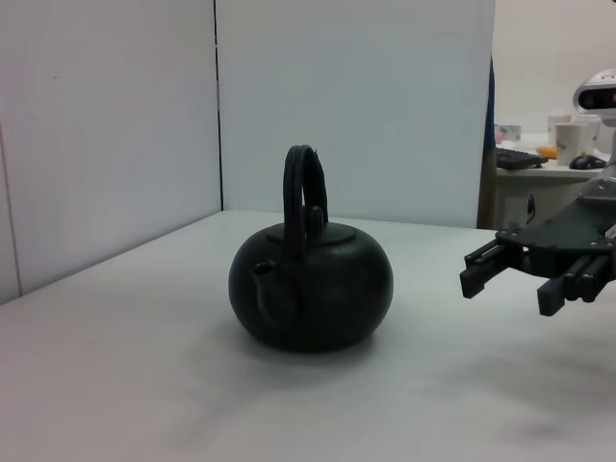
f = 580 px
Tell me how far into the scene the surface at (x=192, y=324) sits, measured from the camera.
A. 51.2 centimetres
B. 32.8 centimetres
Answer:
A
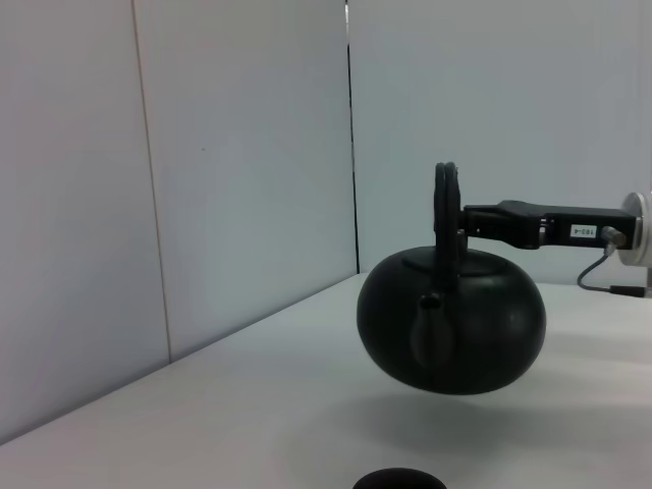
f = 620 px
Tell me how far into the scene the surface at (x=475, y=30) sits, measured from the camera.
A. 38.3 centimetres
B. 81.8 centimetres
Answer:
B
